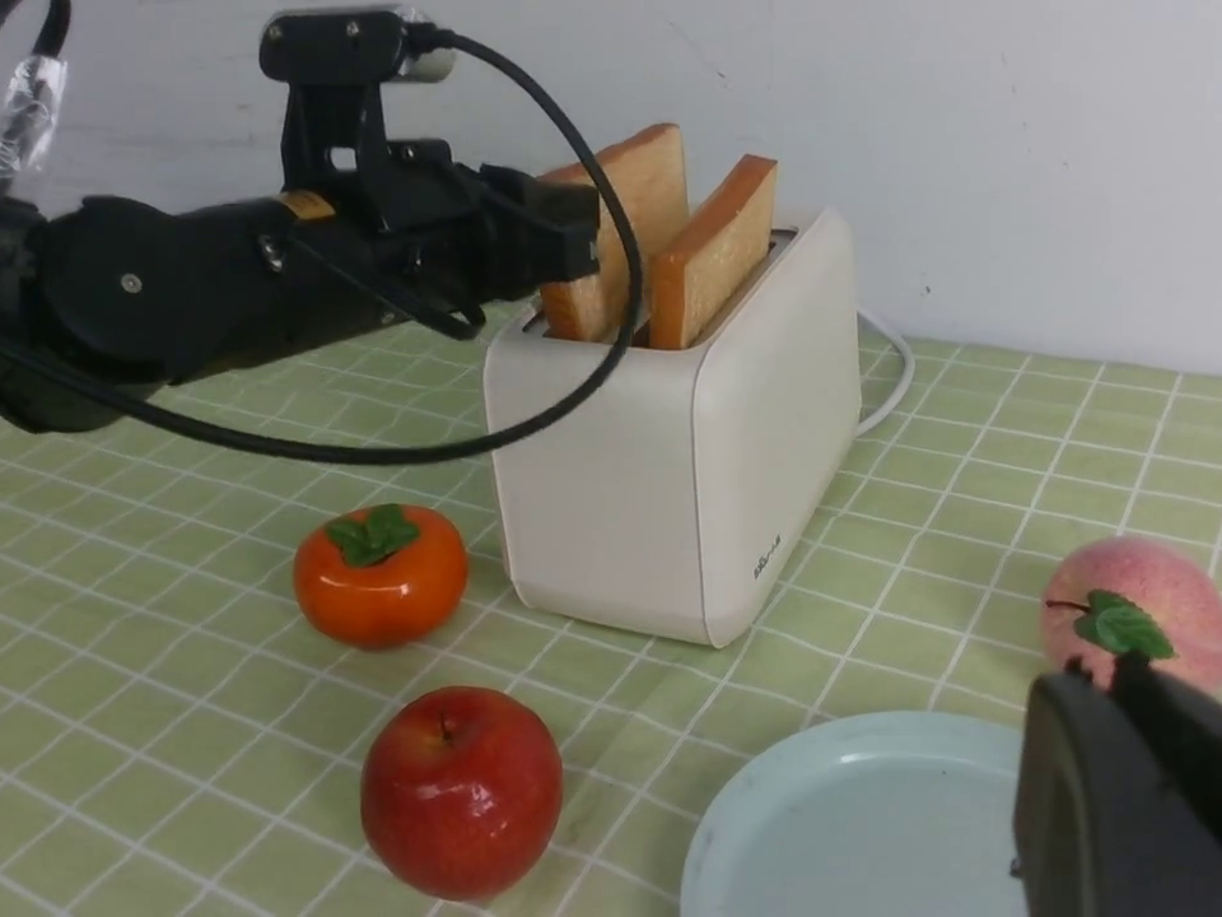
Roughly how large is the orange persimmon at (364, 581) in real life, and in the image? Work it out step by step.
Actual size ≈ 8.9 cm
Opposite edges: (298, 604), (465, 548)
Size in the image = √((465 - 298)² + (604 - 548)²) = 176 px
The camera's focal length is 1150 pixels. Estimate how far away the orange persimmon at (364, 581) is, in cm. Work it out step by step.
Distance from the camera = focal length × actual size / size in the image = 1150 × 8.9 / 176 = 58.2 cm
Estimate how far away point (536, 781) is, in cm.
45.2
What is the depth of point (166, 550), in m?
0.728
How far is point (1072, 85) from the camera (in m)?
0.714
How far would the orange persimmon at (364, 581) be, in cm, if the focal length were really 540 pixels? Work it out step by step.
Distance from the camera = focal length × actual size / size in the image = 540 × 8.9 / 176 = 27.3 cm
